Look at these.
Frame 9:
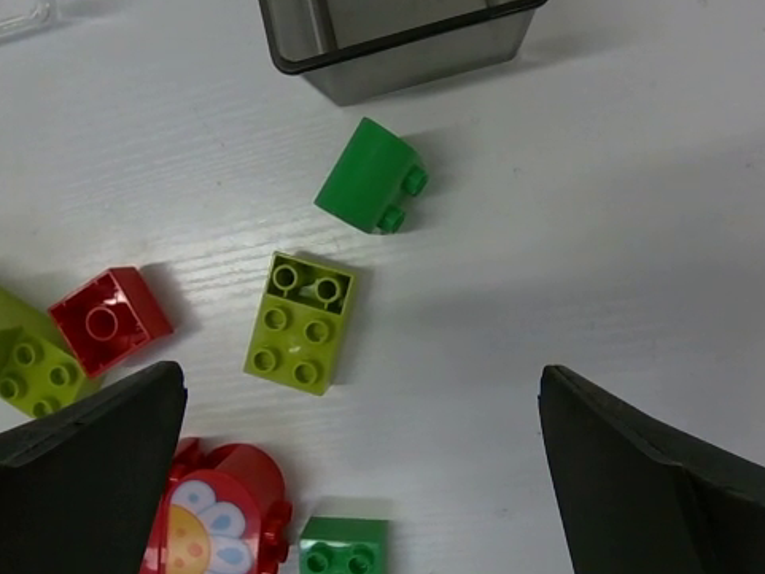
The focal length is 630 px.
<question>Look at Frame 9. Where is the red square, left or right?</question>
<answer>left</answer>
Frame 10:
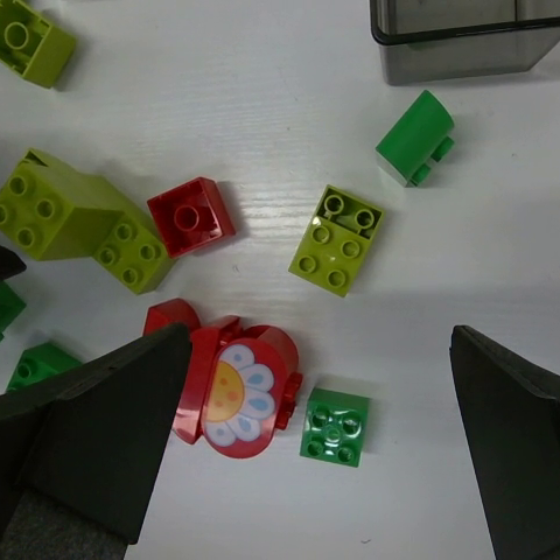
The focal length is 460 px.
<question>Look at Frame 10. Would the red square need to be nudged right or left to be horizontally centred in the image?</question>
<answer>right</answer>
